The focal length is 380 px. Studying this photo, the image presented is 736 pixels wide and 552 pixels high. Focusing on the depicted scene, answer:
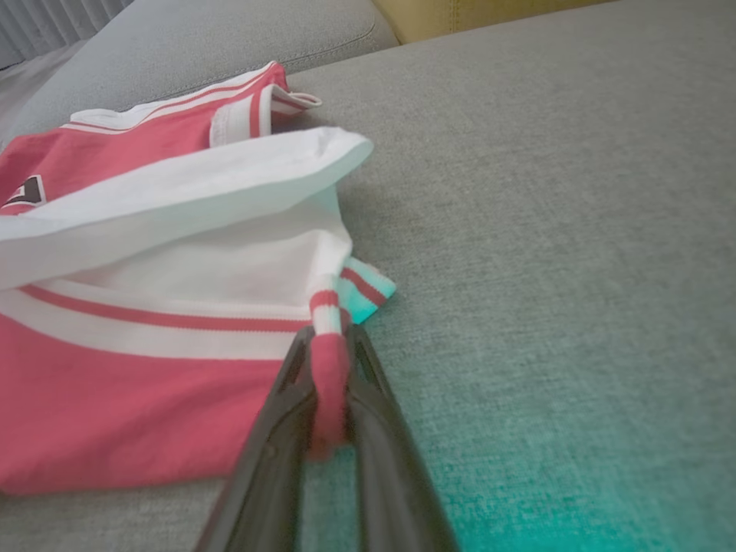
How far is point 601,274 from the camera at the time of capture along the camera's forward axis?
0.361 feet

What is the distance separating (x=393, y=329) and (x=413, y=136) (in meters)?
0.10

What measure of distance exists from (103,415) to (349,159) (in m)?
0.10

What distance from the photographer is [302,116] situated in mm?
201

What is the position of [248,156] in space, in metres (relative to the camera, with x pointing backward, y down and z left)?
(-0.123, -0.039, 0.039)

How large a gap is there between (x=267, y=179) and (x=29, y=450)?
0.10 m

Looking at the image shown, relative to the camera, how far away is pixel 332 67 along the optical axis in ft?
0.86

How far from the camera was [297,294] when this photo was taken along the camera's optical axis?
0.11m

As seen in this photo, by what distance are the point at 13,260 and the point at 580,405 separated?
152 mm

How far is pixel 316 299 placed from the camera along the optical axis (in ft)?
0.32

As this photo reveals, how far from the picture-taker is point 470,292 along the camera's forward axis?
4.33 inches

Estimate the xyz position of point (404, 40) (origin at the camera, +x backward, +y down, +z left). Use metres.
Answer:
(-0.517, -0.304, -0.046)

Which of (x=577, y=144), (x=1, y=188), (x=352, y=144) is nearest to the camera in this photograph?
(x=352, y=144)

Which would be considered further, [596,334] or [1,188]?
[1,188]

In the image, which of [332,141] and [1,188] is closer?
[332,141]

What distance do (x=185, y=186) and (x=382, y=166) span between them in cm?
7.7

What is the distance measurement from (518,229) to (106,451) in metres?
0.13

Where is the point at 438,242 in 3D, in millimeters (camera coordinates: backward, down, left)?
(-124, -10, -22)

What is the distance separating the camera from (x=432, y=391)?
0.09m

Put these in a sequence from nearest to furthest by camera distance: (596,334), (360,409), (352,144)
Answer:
(360,409) → (596,334) → (352,144)

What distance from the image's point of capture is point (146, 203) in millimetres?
106

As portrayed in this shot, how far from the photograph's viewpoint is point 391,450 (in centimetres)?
6.5

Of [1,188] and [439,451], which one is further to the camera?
[1,188]
